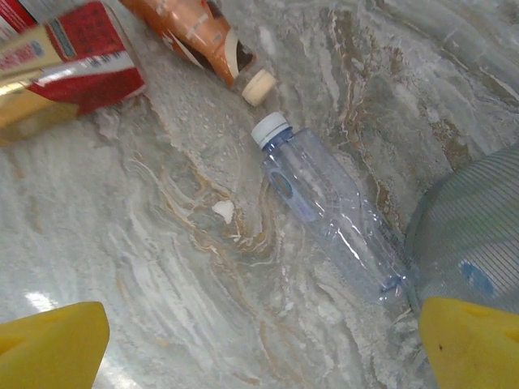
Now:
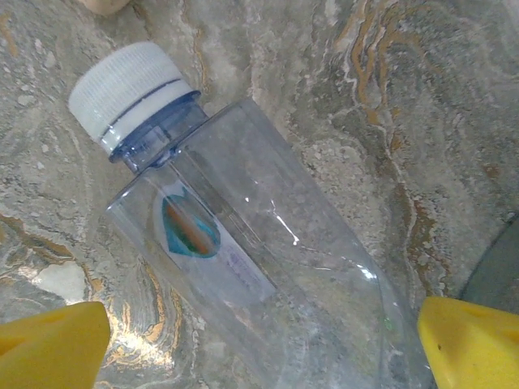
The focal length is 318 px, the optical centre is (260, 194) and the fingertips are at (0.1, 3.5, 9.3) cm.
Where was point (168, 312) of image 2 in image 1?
[268, 227]
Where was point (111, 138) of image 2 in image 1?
[265, 141]
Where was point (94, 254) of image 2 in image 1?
[238, 197]
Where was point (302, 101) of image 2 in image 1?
[325, 139]
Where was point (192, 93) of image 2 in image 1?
[289, 127]
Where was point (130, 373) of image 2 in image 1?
[249, 256]
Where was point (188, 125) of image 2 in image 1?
[289, 136]
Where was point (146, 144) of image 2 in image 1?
[276, 142]
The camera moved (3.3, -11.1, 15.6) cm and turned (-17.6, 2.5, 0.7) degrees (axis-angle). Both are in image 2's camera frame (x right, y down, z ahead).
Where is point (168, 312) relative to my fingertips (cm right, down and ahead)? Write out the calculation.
In image 1: (268, 227)
Lens distortion: small
Corrected for the turn = (268, 227) rotated by (17.6, -2.5, -0.7) degrees = (254, 128)
Shift in y = 128 − 312 = -184 px
Pixels from centre = 128 − 194 = -66 px
Depth = (focal length × move down − pixels from centre × move ahead) ÷ shift = (318 × (-11.1) − (-66) × 15.6) ÷ (-184) = (-3529.8 − (-1029.6)) ÷ (-184) = -2500.2 ÷ (-184) = 13.6 cm
Right of the camera = (x − centre x) × depth ÷ focal length = (168 − 260) × 13.6 ÷ 318 = -3.9 cm
Down from the camera = (y − centre y) × depth ÷ focal length = (312 − 194) × 13.6 ÷ 318 = 5.0 cm
Offset = (right, down, depth) − fingertips = (-3.9, 5.0, 13.6) − (0.1, 3.5, 9.3) = (-4.0, 1.5, 4.3) cm
If I closed now, would that point be between the fingertips? no
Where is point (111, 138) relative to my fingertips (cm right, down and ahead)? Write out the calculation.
In image 1: (265, 141)
Lens distortion: small
Corrected for the turn = (265, 141) rotated by (17.6, -2.5, -0.7) degrees = (249, 32)
Shift in x = 249 − 111 = 138 px
Pixels from centre = 249 − 260 = -11 px
Depth = (focal length × move right − pixels from centre × move ahead) ÷ shift = (318 × 3.3 − (-11) × 15.6) ÷ 138 = (1049.4 − (-171.6)) ÷ 138 = 1221 ÷ 138 = 8.8 cm
Right of the camera = (x − centre x) × depth ÷ focal length = (111 − 260) × 8.8 ÷ 318 = -4.1 cm
Down from the camera = (y − centre y) × depth ÷ focal length = (138 − 194) × 8.8 ÷ 318 = -1.5 cm
Offset = (right, down, depth) − fingertips = (-4.1, -1.5, 8.8) − (0.1, 3.5, 9.3) = (-4.2, -5.0, -0.5) cm
If I closed now, would that point be between the fingertips? no
